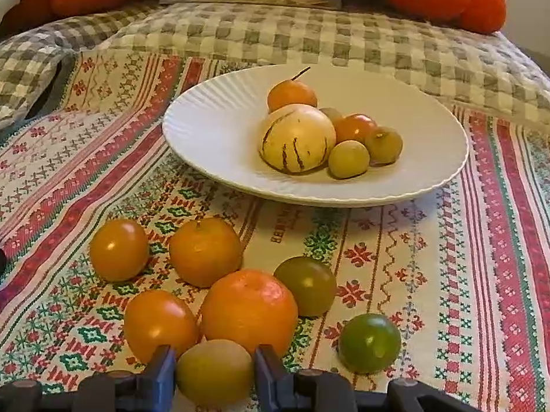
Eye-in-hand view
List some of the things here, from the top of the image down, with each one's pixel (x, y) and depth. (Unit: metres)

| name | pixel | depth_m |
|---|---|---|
| orange tomato | [287, 92] | 0.310 |
| white plate | [213, 126] | 0.312 |
| orange tomato | [355, 127] | 0.288 |
| orange tomato | [119, 251] | 0.227 |
| orange tomato | [204, 251] | 0.219 |
| green tomato | [312, 284] | 0.202 |
| orange tomato | [250, 308] | 0.178 |
| orange tomato | [153, 319] | 0.187 |
| green tomato | [368, 343] | 0.173 |

